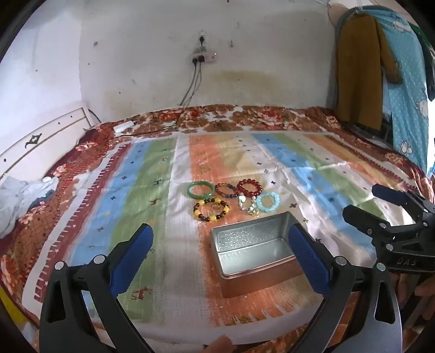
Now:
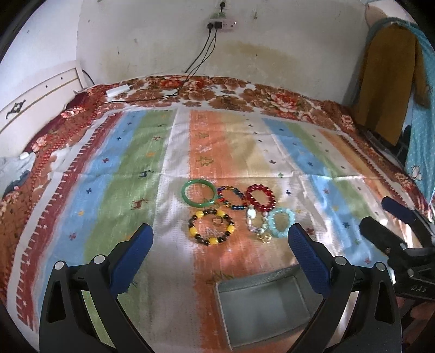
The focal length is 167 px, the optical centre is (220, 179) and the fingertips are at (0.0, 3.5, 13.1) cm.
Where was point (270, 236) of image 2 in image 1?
[258, 211]
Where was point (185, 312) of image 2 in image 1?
[192, 269]
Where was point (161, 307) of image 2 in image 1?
[173, 266]
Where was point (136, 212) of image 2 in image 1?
[153, 207]
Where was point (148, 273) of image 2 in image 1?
[163, 242]
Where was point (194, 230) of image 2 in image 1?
[198, 212]
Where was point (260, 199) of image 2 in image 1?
[249, 188]
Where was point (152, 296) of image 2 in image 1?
[165, 259]
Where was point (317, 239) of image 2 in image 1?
[301, 210]
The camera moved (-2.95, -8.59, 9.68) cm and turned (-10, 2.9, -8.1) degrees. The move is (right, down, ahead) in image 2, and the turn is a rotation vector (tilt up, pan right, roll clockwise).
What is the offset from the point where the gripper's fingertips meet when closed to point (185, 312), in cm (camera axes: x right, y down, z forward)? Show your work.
Same point in image 1: (192, 269)
Lens distortion: too large to triangulate
Estimated depth ≈ 17.1 cm
Right of the camera ≈ -4.8 cm
Down from the camera ≈ 18.1 cm
From the fingertips = (right, down, depth) - fingertips = (-4.8, 18.1, 17.1) - (0.0, 3.5, 13.1) = (-4.8, 14.6, 4.0) cm
Would the fingertips close on that exact spot? no
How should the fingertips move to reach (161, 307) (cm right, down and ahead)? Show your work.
Same point in image 1: (173, 266)
Lens distortion: too large to triangulate
Estimated depth ≈ 16.8 cm
Right of the camera ≈ -8.0 cm
Down from the camera ≈ 17.4 cm
From the fingertips = (right, down, depth) - fingertips = (-8.0, 17.4, 16.8) - (0.0, 3.5, 13.1) = (-8.0, 13.9, 3.7) cm
Would the fingertips close on that exact spot? no
